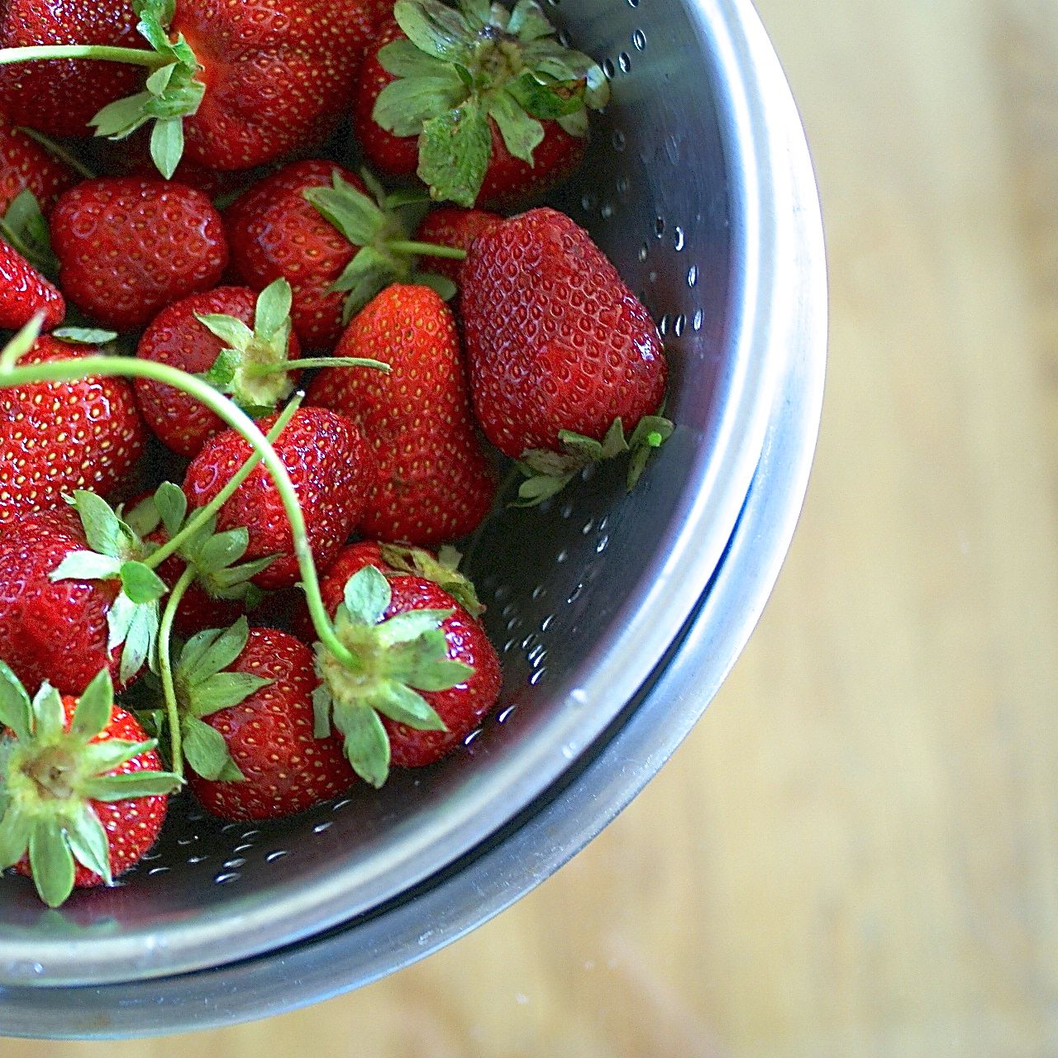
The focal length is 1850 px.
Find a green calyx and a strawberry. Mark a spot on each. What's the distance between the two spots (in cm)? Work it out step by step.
Green calyx: at (56, 783), depth: about 27.8 cm
Strawberry: at (559, 351), depth: about 29.8 cm
Offset in the image plane: about 10.2 cm
Depth offset = 29.8 - 27.8 = 2.0 cm
Total distance = sqrt(offset in the image plane^2 + depth offset^2) = sqrt(10.2^2 + 2.0^2) = 10.4 cm
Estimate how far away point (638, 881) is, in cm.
41.5
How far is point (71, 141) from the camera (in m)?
0.338
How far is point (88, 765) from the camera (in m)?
0.276
